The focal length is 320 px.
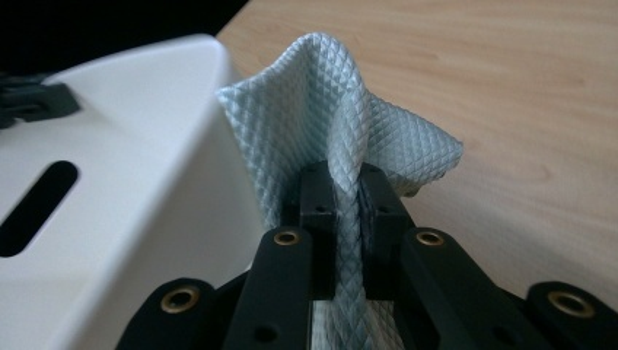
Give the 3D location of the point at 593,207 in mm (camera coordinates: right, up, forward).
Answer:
(135, -16, 149)

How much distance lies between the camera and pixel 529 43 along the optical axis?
8.43 inches

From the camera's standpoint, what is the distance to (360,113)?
0.10 m

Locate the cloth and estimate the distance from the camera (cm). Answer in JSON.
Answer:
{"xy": [335, 124], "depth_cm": 10.8}

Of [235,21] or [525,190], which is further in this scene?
[235,21]

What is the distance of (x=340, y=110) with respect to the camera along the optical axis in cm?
10.8

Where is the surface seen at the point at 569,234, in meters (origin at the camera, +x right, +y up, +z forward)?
(0.123, -0.028, 0.149)

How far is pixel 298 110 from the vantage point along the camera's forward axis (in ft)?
0.34

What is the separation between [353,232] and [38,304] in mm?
294

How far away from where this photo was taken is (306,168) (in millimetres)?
106

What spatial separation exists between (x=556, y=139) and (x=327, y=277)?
6.65 inches

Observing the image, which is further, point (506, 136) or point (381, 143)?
point (506, 136)

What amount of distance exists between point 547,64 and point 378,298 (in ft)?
0.68

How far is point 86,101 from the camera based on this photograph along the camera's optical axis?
239mm

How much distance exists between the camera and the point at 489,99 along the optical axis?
208mm

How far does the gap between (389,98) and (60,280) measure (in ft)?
1.02

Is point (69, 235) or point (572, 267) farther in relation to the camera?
point (69, 235)

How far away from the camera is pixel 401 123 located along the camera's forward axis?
125 millimetres
